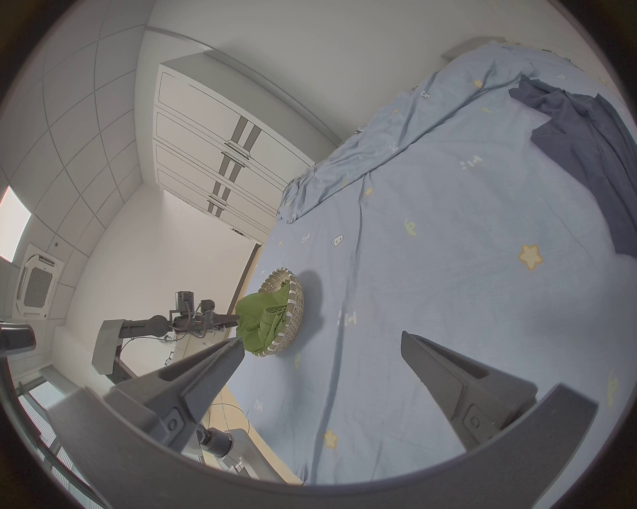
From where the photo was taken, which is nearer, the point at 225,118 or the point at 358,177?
the point at 358,177

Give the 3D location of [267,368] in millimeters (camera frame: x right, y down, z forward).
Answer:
(-157, 360, 469)

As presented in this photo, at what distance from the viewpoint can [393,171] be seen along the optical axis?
0.465 m

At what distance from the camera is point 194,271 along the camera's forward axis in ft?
9.209

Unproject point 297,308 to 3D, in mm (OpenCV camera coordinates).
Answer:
(-51, 135, 425)

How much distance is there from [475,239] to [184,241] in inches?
150.05

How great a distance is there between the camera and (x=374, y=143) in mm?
547

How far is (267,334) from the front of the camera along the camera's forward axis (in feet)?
1.291

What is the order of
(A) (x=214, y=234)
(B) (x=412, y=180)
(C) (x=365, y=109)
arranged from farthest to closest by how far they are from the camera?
(A) (x=214, y=234) > (C) (x=365, y=109) > (B) (x=412, y=180)

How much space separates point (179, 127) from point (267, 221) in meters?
1.337

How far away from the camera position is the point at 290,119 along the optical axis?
1.180 m

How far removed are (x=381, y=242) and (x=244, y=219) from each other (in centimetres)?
201.5

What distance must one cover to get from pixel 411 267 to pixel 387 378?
0.194 metres

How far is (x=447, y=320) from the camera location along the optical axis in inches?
7.87

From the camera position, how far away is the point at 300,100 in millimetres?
1180

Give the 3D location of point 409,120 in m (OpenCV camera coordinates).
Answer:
(0.306, -0.450, 0.441)

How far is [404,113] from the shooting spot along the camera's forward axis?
456mm

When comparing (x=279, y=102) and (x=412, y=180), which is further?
(x=279, y=102)

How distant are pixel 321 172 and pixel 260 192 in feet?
3.178

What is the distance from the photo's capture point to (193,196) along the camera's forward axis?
180.2 cm

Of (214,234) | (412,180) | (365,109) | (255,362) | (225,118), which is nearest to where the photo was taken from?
(412,180)

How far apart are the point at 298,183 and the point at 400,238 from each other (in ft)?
3.018

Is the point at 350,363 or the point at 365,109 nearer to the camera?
the point at 350,363
